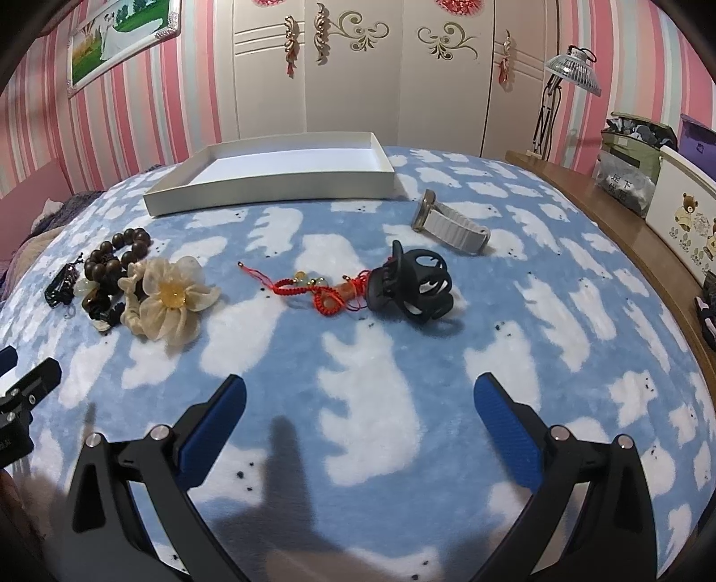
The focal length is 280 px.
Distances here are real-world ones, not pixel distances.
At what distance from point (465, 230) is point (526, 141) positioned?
1.308 m

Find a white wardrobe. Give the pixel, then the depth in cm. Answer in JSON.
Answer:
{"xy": [358, 72], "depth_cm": 86.3}

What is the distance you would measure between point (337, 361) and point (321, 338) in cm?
1.9

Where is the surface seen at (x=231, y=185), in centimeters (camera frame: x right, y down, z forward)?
(-14.8, -12.7, 27.7)

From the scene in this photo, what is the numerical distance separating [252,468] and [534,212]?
409mm

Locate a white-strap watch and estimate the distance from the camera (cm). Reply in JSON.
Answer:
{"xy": [452, 226], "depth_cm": 22.2}

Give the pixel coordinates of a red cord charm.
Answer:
[317, 288]

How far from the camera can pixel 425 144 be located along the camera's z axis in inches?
42.93

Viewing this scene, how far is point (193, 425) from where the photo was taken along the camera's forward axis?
6.8 cm

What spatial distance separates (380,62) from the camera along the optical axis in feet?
2.730

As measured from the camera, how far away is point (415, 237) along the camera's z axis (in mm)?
251

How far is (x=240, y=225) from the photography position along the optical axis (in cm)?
26.3

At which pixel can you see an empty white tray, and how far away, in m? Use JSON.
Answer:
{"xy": [273, 183], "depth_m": 0.283}

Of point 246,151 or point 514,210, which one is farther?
point 246,151

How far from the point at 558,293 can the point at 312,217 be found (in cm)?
25.1

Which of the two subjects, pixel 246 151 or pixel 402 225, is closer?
pixel 402 225

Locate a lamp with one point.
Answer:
[568,72]

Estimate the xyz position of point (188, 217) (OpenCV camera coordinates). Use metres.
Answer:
(-0.209, -0.094, 0.282)

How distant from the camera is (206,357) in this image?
148 millimetres

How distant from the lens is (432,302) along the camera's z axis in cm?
15.7

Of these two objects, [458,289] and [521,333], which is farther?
[458,289]

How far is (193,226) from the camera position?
0.265 meters
